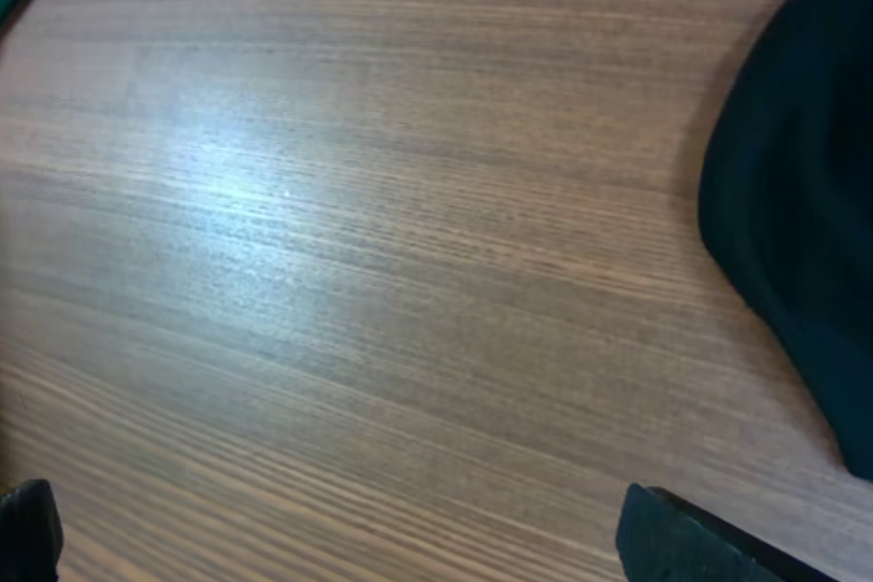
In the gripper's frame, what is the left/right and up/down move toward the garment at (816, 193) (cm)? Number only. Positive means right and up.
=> [17.8, 1.5]
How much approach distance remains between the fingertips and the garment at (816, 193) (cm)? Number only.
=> 14.8
